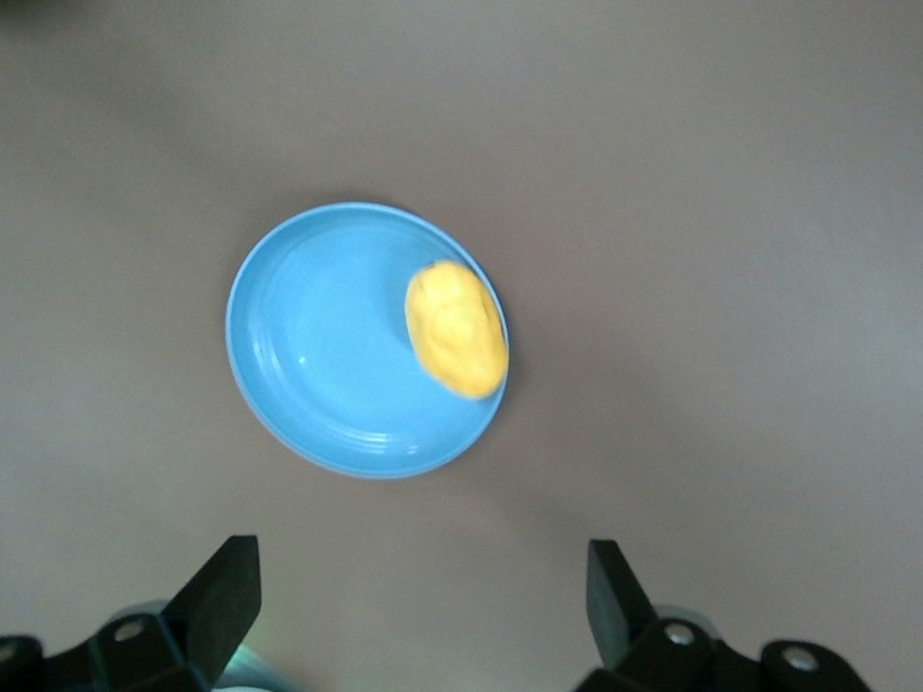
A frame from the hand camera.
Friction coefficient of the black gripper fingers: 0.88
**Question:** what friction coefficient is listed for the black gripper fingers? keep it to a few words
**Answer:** 0.88 friction coefficient

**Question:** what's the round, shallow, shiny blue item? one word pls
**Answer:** Plate

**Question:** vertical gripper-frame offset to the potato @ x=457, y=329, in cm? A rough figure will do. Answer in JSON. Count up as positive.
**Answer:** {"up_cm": 5}

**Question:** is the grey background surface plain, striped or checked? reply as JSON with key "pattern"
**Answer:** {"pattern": "plain"}

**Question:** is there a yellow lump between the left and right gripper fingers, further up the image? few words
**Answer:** Yes, there is.

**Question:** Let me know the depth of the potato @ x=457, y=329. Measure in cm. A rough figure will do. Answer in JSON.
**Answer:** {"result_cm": 33}

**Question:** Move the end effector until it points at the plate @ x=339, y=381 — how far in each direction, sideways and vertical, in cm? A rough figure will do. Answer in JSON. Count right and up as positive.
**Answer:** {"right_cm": -8, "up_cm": 1}

